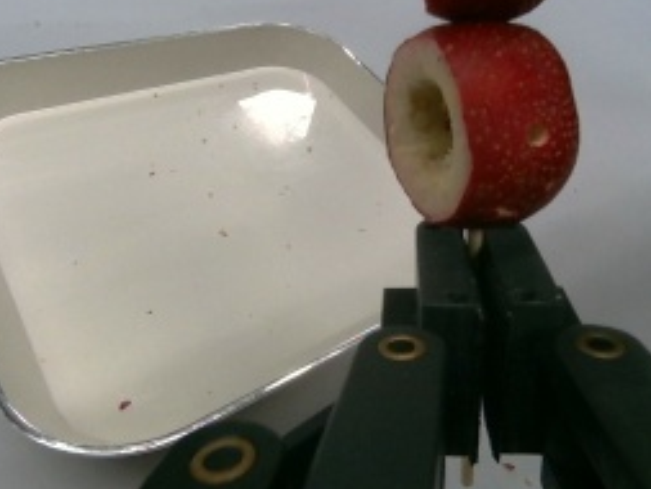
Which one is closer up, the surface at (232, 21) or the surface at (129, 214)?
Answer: surface at (129, 214)
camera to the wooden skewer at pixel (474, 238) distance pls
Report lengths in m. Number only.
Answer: 0.089
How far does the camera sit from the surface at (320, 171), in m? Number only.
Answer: 0.210
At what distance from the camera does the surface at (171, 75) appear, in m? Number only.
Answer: 0.231
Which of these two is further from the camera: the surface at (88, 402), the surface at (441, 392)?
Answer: surface at (88, 402)
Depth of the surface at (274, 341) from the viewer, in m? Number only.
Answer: 0.162
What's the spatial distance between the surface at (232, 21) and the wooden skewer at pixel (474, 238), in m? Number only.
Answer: 0.227
